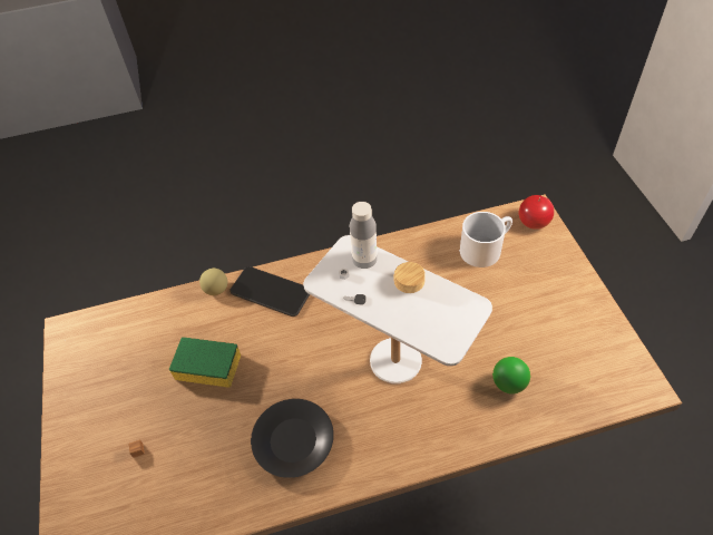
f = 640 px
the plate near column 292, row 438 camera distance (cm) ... 113
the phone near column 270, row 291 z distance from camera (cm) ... 133
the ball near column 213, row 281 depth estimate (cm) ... 130
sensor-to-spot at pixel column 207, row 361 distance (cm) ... 120
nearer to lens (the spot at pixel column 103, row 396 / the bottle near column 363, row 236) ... bottle near column 363, row 236
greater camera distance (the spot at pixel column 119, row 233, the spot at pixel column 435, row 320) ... spot at pixel column 119, row 233
